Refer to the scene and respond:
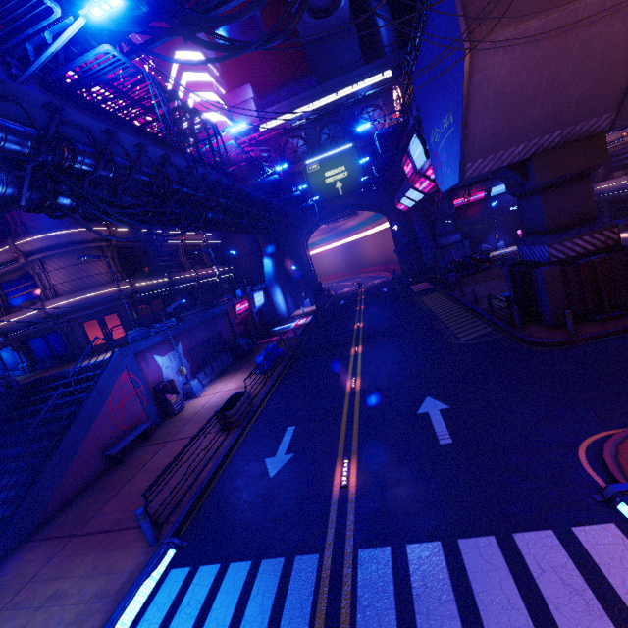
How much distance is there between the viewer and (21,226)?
22125 mm

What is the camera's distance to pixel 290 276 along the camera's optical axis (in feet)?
149

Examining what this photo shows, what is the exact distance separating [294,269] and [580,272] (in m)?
34.9

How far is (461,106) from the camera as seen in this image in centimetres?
1130

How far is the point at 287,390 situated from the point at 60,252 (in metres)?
19.7

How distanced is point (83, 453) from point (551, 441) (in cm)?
1693

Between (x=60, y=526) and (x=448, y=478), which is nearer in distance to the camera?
(x=448, y=478)

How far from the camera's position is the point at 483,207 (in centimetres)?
4038

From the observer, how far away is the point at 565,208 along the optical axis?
45.0 ft

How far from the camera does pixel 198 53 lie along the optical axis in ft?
136

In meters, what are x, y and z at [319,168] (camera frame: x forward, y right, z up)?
(40.94, 0.70, 19.00)

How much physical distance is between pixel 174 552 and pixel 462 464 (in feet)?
26.1

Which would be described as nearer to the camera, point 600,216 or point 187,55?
point 600,216

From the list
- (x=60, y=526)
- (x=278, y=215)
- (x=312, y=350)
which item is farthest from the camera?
(x=278, y=215)

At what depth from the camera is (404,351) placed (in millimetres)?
17266

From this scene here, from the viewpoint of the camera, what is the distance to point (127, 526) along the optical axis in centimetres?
976

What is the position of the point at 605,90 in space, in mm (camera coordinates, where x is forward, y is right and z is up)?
(11344, 10546, 8065)

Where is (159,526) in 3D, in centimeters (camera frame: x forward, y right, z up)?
(909, -447, -615)

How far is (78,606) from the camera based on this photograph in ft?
24.3

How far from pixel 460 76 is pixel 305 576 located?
1516cm

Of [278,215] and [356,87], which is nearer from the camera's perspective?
[278,215]

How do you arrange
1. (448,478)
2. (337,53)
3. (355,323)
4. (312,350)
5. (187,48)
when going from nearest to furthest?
1. (448,478)
2. (312,350)
3. (355,323)
4. (187,48)
5. (337,53)

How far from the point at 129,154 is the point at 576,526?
16.6m
